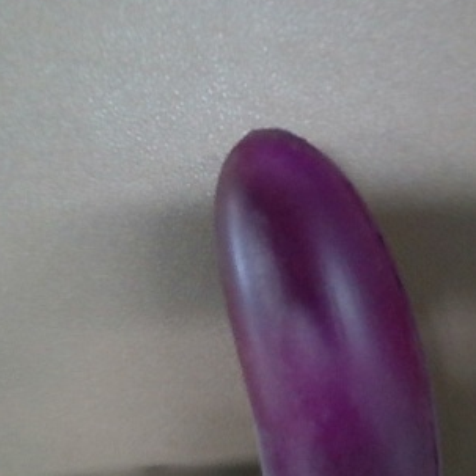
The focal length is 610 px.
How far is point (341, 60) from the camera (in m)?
0.145
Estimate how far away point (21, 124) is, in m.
0.150
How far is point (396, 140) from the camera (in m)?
0.149
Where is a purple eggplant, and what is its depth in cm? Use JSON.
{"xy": [327, 341], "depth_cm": 12.2}
